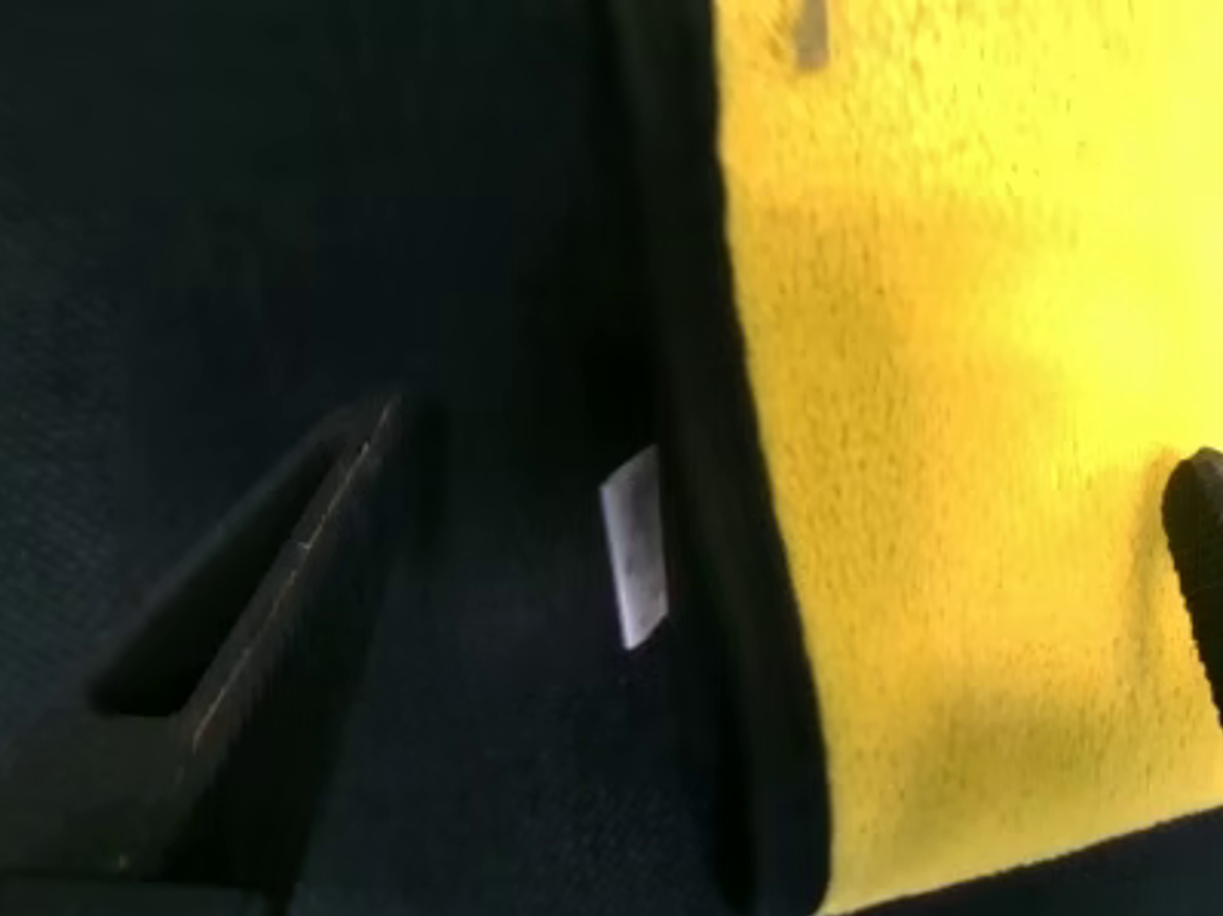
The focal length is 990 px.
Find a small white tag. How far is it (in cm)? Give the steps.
Location: (629, 491)
Edges: (628, 465), (641, 642)
Size in pixels = √((641 − 628)² + (642 − 465)²) = 177 px
Physical size ≈ 2.6 cm
Depth = focal length × physical size / size in pixels = 990 × 2.6 / 177 = 14.5 cm
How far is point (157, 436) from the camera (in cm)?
12.3
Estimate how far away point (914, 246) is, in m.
0.116
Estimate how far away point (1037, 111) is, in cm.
11.8
